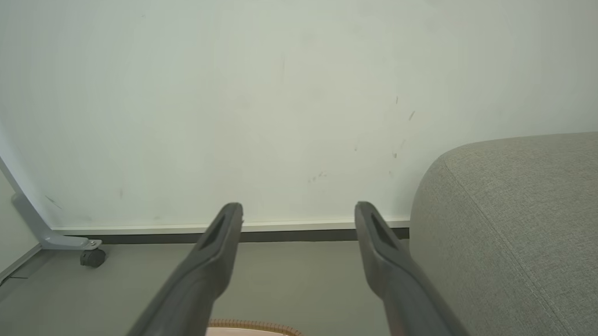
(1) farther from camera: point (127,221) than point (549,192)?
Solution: yes
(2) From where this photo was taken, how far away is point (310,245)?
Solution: 782 mm
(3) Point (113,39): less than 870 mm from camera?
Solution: yes
